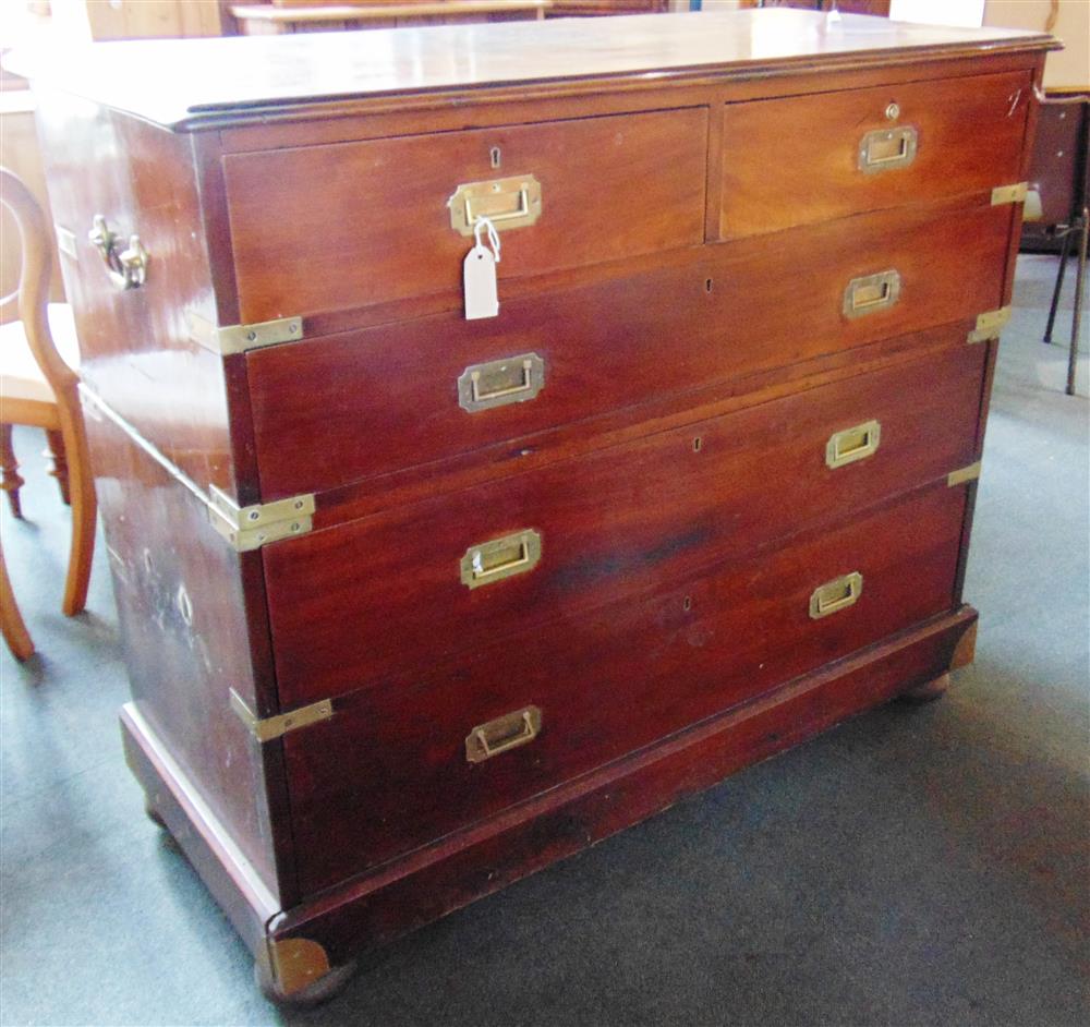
The wooden campaign chest near (532, 451) appears at a camera distance of 6.8 ft.
In reality, the wooden campaign chest near (532, 451) is 3.3 ft wide.
